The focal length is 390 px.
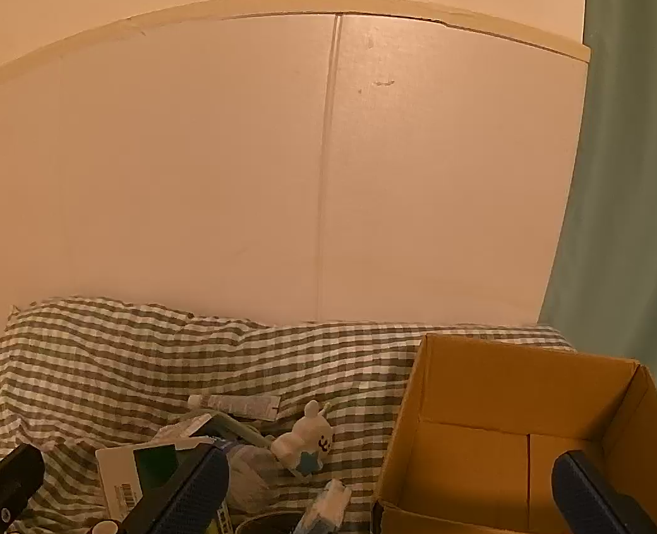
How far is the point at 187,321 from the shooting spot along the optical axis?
0.472 m

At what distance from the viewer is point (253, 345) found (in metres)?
0.446

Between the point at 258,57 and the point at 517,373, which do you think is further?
the point at 258,57

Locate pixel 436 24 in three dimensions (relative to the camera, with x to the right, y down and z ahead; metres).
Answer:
(0.110, -0.292, 0.383)

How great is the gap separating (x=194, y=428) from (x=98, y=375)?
6.76 inches

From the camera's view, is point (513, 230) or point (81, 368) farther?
point (513, 230)

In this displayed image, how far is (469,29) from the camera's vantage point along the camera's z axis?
0.382m

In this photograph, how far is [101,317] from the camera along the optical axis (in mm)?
449

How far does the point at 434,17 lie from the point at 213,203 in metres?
0.342

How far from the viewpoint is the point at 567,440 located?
29.9 centimetres

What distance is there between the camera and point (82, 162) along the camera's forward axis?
17.35 inches

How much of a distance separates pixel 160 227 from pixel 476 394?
16.42 inches

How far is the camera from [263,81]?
0.414 metres

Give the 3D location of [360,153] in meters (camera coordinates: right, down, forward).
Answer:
(0.033, -0.132, 0.440)

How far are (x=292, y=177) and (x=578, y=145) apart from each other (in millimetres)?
400

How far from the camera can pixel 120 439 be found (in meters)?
0.355

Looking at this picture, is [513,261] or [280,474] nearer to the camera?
[280,474]

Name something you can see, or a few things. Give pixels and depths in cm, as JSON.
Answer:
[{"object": "tube", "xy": [234, 402], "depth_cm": 38.9}, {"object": "small blue-white packet", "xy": [324, 512], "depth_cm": 20.9}, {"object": "white plush toy", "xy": [308, 438], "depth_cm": 31.1}, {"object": "open empty cardboard box", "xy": [524, 399], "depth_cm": 30.6}, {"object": "white-and-green carton", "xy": [140, 467], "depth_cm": 21.5}]
